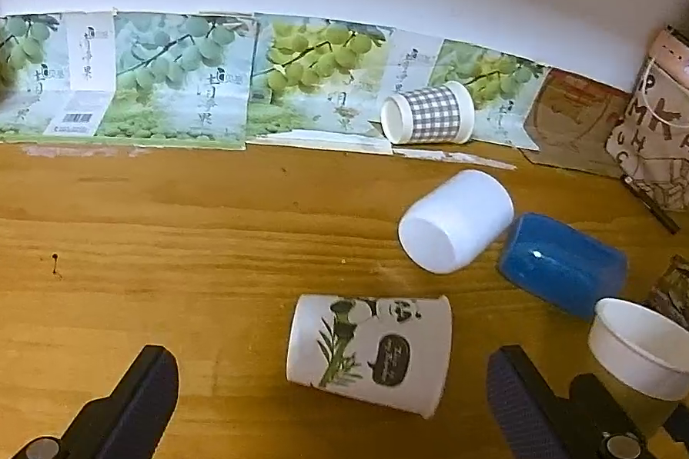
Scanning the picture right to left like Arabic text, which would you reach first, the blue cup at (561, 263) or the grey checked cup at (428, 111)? the blue cup
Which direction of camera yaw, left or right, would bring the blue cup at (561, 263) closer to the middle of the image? right
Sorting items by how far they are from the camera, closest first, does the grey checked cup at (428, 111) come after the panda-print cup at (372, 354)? yes
